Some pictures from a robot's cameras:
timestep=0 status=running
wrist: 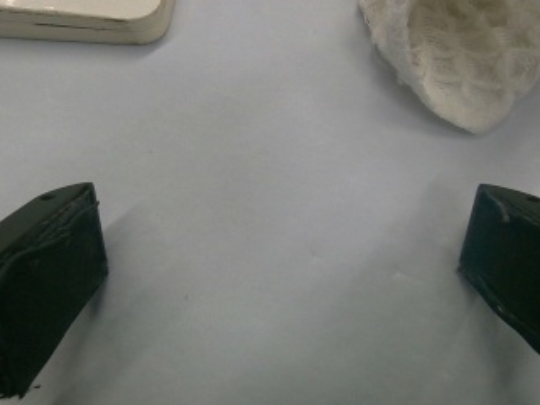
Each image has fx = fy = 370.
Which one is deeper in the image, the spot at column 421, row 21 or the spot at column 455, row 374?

spot at column 421, row 21

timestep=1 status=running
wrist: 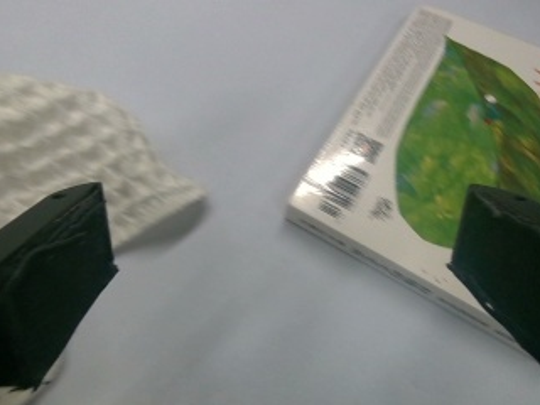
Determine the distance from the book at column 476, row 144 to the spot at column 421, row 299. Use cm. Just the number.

8.7

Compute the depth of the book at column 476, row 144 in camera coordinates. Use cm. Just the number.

19.3

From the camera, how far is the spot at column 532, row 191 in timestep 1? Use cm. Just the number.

18.2

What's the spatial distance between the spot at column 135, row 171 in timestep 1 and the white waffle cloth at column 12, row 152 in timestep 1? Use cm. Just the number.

5.5

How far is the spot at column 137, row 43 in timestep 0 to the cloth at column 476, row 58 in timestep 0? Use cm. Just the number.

10.9

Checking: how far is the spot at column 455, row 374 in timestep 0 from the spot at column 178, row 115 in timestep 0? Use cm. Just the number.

10.3

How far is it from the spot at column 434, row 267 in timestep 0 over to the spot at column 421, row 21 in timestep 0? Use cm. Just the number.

8.0

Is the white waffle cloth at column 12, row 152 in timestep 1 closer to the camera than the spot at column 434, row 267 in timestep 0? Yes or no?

no

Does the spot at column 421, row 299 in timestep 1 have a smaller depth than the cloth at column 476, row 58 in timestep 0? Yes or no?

no

